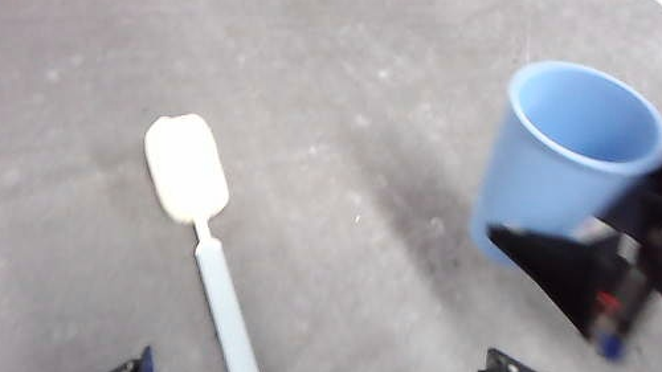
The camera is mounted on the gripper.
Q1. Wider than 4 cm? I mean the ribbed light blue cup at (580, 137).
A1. Yes.

